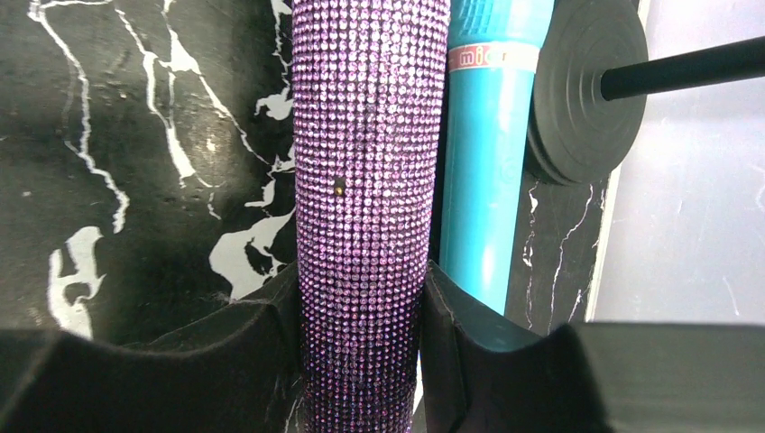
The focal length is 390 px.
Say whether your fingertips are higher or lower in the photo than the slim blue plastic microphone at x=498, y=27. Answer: lower
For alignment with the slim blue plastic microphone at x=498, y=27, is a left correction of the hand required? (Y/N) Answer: N
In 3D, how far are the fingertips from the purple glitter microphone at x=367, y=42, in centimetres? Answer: 8.5 centimetres
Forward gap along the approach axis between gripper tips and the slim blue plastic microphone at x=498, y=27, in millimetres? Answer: 69 millimetres
